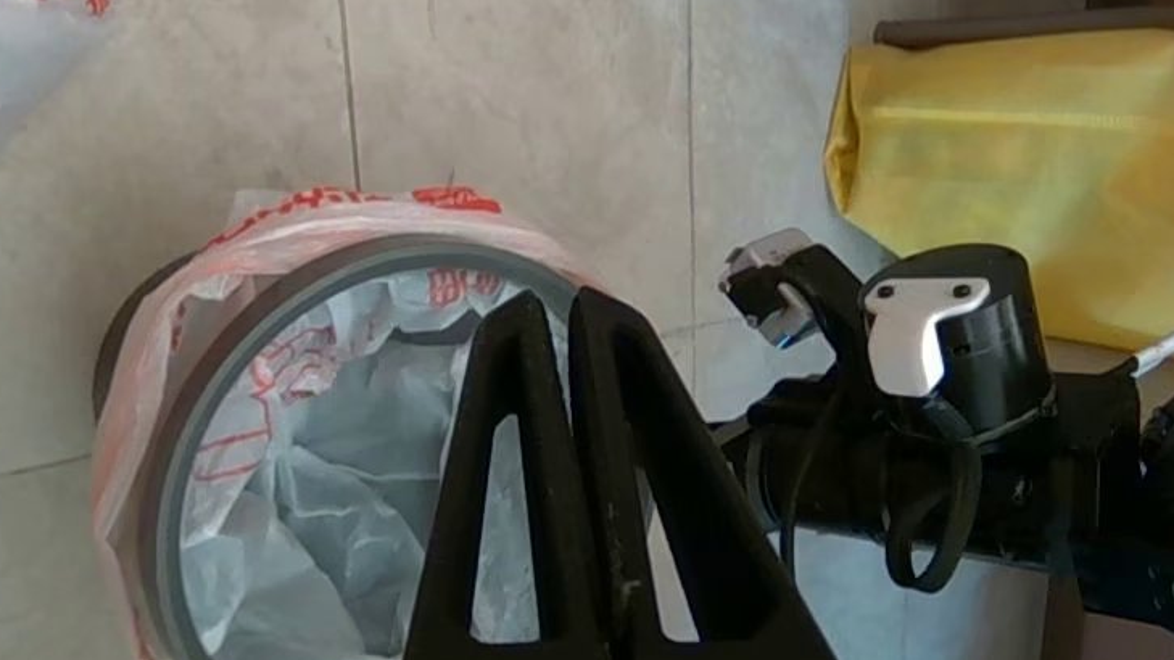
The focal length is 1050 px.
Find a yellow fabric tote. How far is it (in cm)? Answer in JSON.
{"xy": [1142, 152], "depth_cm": 72.2}
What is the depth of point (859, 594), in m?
1.128
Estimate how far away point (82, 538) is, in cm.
70.1
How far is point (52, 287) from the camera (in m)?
0.661
